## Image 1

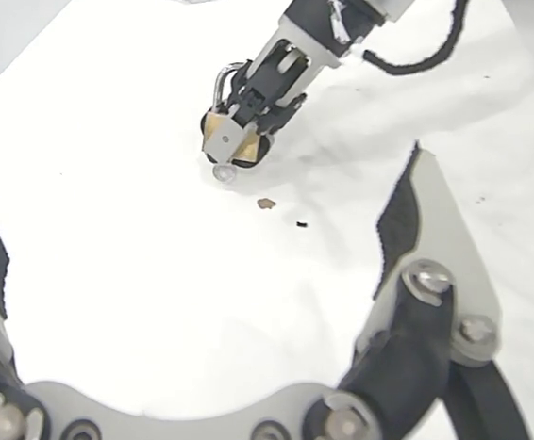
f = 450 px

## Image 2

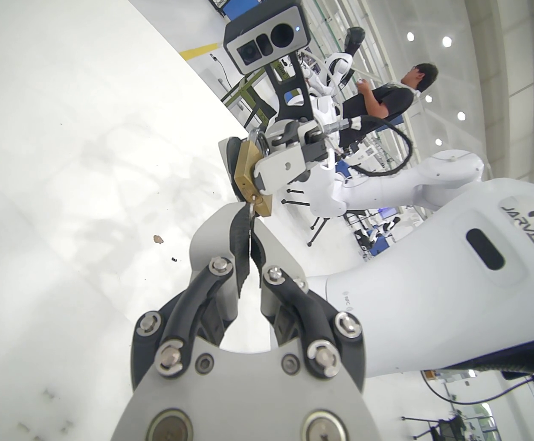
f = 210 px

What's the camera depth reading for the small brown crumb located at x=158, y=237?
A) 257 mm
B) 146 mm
A

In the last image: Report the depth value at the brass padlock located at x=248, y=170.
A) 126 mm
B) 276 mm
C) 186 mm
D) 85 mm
A

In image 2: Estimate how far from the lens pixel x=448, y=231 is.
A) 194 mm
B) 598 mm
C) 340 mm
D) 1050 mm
C

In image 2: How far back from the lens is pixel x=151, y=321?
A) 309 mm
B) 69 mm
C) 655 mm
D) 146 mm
B

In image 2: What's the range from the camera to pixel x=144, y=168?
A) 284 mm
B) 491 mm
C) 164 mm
A

